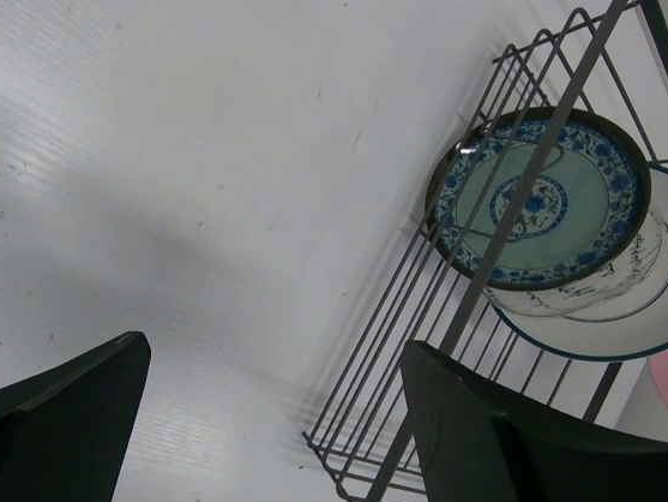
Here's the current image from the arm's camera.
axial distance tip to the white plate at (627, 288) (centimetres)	14
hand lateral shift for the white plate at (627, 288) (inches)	right 10
